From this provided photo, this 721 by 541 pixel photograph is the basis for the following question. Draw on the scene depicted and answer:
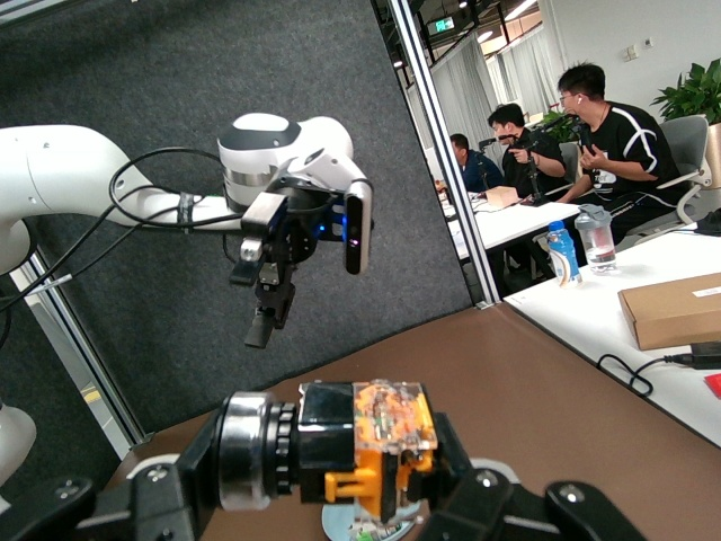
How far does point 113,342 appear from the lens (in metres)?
1.340

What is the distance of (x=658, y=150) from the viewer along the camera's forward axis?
2.325 m

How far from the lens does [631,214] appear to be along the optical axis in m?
2.560

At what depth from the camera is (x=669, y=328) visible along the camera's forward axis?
85.7cm

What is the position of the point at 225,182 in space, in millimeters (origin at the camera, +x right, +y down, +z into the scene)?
(-154, -102, 487)

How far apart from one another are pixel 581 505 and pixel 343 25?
1.370 m

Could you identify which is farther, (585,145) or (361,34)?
(585,145)

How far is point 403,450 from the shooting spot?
0.125 meters

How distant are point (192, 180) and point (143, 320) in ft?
1.521

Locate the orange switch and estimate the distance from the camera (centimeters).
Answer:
(372,445), 12.4 centimeters

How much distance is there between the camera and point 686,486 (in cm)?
58.3

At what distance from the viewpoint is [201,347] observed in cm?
137.1

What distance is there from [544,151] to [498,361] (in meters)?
2.330

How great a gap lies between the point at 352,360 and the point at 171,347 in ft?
1.866

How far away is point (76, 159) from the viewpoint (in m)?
0.462

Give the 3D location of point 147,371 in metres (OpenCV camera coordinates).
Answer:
(-0.683, 0.311, 1.365)

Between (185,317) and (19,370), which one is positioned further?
(185,317)

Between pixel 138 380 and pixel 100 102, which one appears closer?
pixel 100 102
